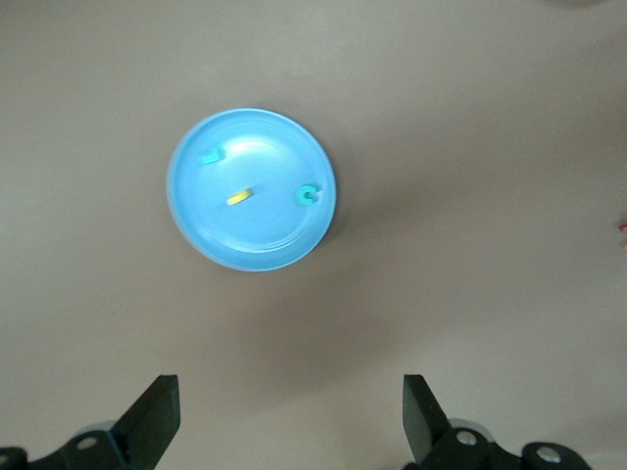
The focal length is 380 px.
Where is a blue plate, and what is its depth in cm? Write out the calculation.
Location: (251, 181)
Edges: (168, 189), (335, 189)
Size in pixels = 335 - 168 = 167 px
Real size ≈ 19.8 cm
Depth = focal length · real size / size in pixels = 380 · 19.8 / 167 = 45.1 cm
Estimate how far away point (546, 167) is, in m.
0.467
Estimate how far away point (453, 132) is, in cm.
45.3
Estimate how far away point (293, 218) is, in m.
0.478
